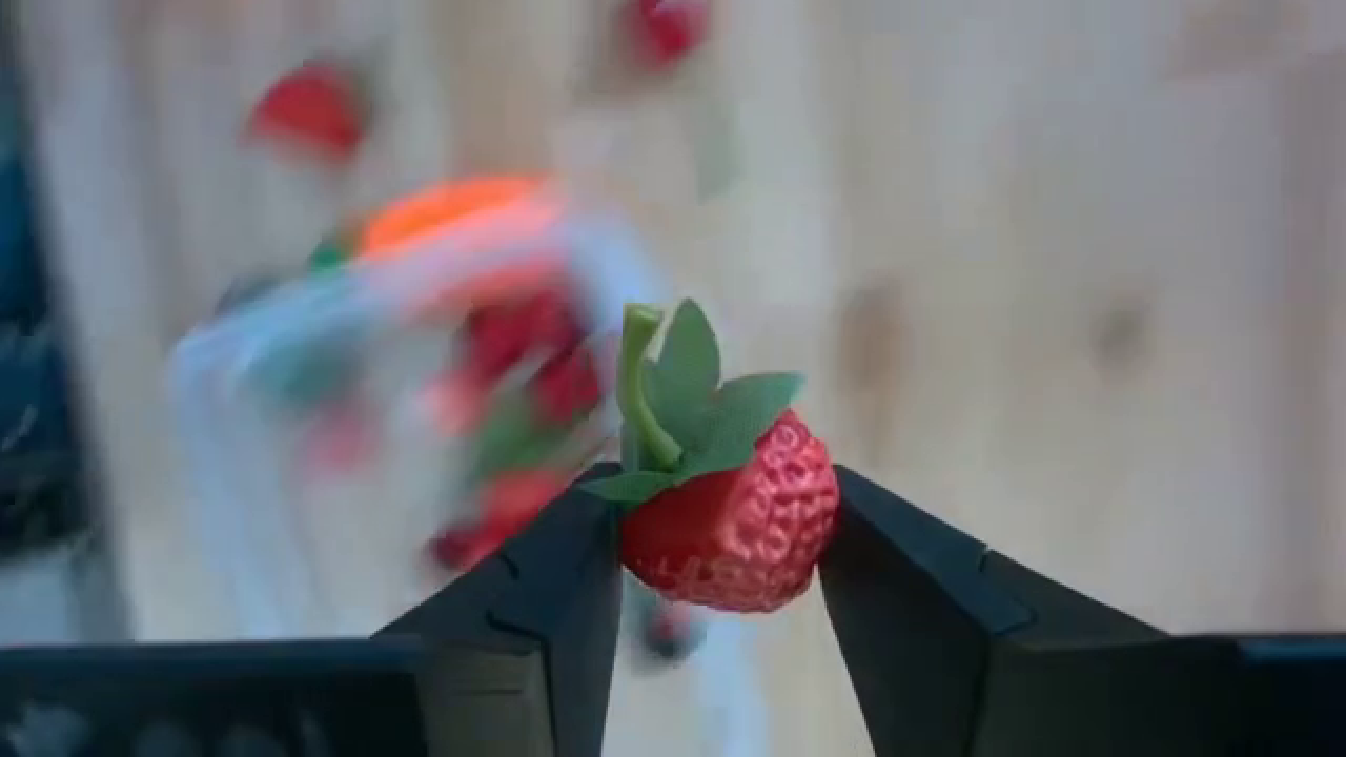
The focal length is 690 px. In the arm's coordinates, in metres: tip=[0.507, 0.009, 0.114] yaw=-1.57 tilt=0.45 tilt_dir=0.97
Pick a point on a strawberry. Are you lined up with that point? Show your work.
Strawberry: at (724, 516)
Spot straight below the gripper: (737, 496)
Error right in the image ≈ 0.006 m
Error up in the image ≈ 0.005 m (as if seen from straight overhead; perspective puts the point's pixel below the landing spot)
Image right, in the arm's axes = (cos(yaw), sin(yaw)) = (cos(-1.57), sin(-1.57)) = (0.001, -1.000)
Image up, in the arm's axes = (-sin(yaw), cos(yaw)) = (1.000, 0.001)
Move = error right × image right + error up × image up = 0.006 × (0.001, -1.000) + 0.005 × (1.000, 0.001) = (0.005, -0.006) m
New position = tip + move = (0.507, 0.009) + (0.005, -0.006) = (0.512, 0.003) m
Distance to move = √(0.005² + (-0.006)²) = 0.008 m
Lined up (within 0.02 m)? 0.008 < 0.02, so yes
